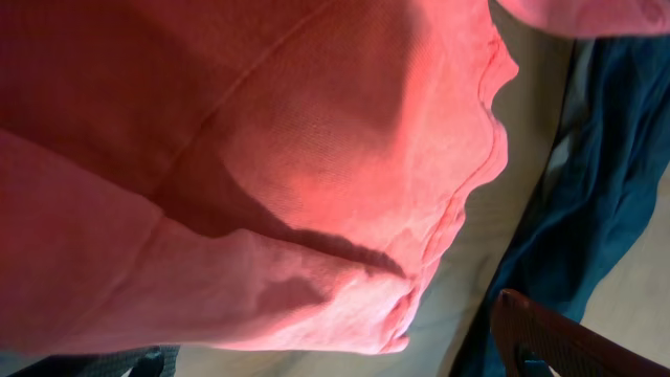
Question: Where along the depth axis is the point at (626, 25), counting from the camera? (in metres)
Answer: I'd say 0.234 metres.

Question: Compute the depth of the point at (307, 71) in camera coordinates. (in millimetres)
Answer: Around 100 millimetres.

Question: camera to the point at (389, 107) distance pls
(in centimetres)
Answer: That's 12.4 centimetres.

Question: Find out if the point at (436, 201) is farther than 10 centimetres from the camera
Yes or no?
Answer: Yes.

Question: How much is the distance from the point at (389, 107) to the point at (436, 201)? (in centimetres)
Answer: Estimated: 6.7 centimetres.

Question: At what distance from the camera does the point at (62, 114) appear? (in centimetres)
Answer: Roughly 6.4 centimetres.

